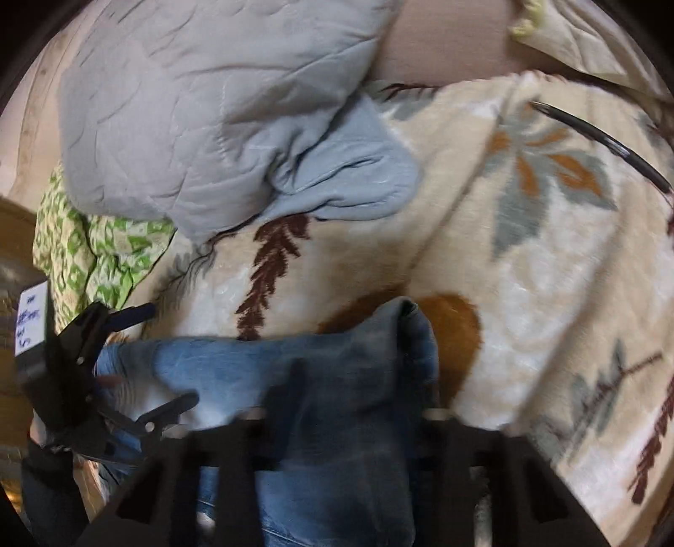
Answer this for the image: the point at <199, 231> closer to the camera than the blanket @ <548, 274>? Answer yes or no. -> no
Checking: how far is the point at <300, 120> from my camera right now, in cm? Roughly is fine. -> about 15 cm
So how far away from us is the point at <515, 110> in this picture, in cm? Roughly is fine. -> about 13 cm
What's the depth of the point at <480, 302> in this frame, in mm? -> about 126 mm
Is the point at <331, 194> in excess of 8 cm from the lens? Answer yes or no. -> yes
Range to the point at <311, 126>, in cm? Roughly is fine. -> about 16 cm
